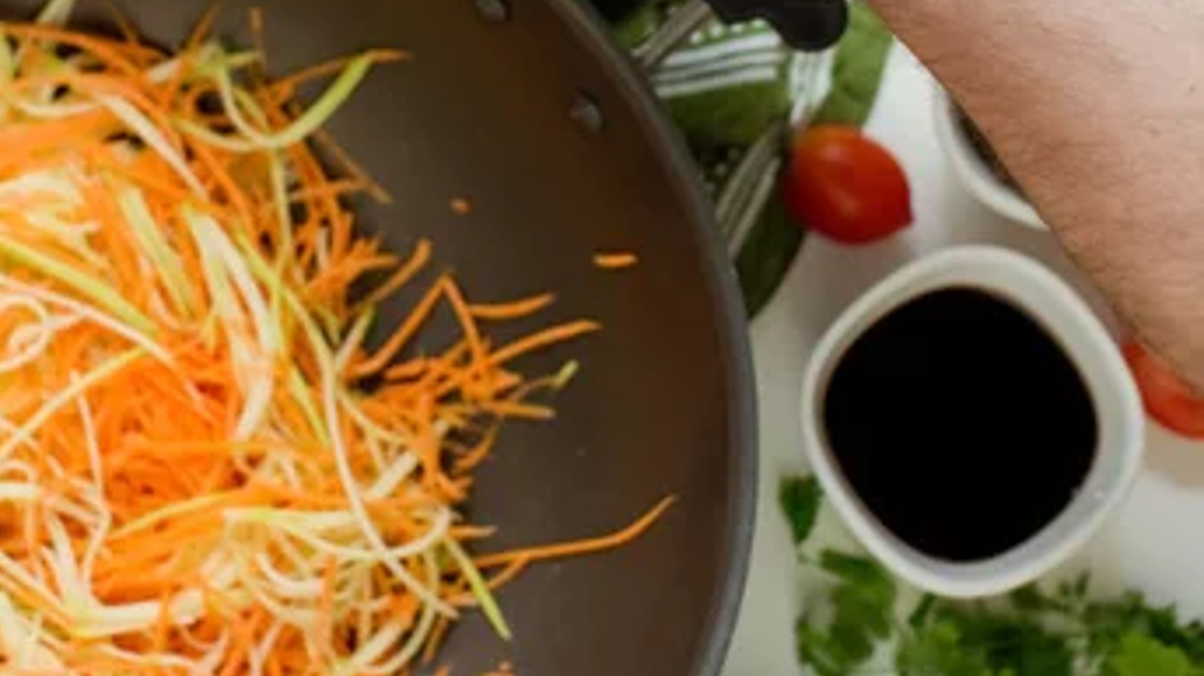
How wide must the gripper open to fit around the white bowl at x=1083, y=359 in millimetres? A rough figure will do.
Best guess: 100mm.
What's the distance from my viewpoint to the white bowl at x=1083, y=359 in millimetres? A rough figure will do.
The camera is 921mm from the white bowl at x=1083, y=359.
